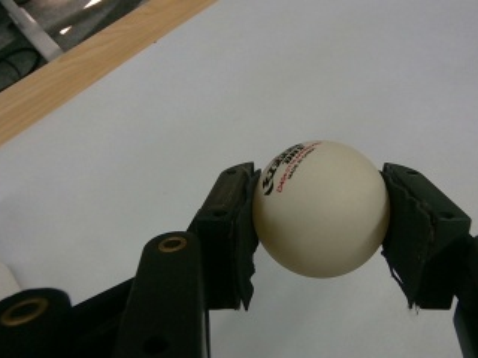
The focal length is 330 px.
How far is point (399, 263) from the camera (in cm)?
7.5
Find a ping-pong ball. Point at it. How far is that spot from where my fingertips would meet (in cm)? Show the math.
Where the fingertips would meet: pixel (315, 200), depth ≈ 11.4 cm
Ping-pong ball: pixel (320, 194), depth ≈ 7.4 cm
Ahead = object depth − fingertip depth = 7.4 − 11.4 = -4.0 cm
Right of the fingertips ≈ -0.2 cm
Down from the fingertips ≈ -0.4 cm
Total distance = √(ahead² + right² + down²) = √((-4.0)² + (-0.2)² + (-0.4)²) = 4.0 cm
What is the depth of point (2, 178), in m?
0.276
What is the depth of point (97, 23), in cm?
135.6
